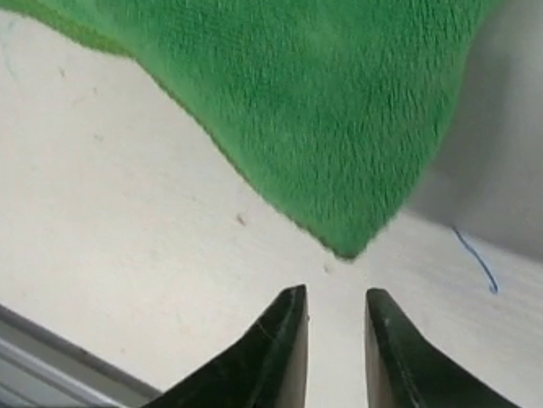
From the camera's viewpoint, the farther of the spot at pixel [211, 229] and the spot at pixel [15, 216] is the spot at pixel [15, 216].
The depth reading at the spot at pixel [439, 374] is nine centimetres.
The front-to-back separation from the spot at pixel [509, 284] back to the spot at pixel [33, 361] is seventeen centimetres.
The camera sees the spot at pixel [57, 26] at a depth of nineteen centimetres.
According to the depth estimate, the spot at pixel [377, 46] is twelve centimetres from the camera.
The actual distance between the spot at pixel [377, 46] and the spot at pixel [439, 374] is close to six centimetres.
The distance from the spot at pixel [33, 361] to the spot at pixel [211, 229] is seventeen centimetres.
